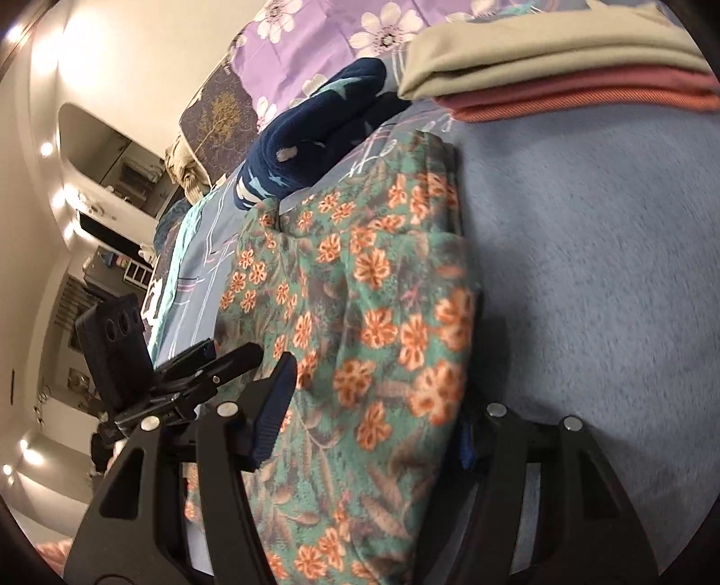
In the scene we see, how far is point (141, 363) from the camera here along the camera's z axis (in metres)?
0.176

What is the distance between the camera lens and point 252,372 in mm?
183

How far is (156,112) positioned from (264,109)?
956mm

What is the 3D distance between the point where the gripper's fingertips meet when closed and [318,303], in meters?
0.036

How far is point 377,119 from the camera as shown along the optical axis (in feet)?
0.945

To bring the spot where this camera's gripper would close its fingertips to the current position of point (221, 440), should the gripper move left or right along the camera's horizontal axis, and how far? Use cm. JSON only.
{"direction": "left", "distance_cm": 3.9}

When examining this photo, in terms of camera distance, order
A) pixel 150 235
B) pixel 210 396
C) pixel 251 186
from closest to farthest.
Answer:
pixel 210 396 → pixel 251 186 → pixel 150 235

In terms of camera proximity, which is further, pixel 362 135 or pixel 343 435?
pixel 362 135

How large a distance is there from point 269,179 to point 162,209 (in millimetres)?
3496

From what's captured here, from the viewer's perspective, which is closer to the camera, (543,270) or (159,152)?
(543,270)

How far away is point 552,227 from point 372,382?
0.307 ft

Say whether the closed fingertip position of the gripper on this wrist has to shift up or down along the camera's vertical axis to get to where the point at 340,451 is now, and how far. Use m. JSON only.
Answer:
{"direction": "down", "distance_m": 0.030}

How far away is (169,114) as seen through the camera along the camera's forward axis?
3.528 ft

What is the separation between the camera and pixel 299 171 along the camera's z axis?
26.1 cm

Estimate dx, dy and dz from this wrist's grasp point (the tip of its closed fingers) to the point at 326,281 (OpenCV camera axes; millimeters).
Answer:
(-19, -39, 13)

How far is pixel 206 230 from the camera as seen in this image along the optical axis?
69.5 cm

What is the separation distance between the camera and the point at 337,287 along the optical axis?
13.6 centimetres

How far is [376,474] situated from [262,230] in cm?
20.1

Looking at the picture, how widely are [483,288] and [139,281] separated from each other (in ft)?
16.139

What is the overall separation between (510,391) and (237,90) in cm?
127.9

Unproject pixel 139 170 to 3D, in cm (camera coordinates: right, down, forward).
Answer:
(-339.0, -175.8, 294.5)

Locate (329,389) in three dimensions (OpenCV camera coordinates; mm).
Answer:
(-13, 45, 112)

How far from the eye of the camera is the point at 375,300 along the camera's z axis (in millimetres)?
118

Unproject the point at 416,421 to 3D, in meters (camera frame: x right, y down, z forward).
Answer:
(0.018, 0.044, 0.080)

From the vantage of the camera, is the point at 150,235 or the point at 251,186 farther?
the point at 150,235

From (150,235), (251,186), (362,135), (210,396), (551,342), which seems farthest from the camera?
(150,235)

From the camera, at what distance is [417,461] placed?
2.94 inches
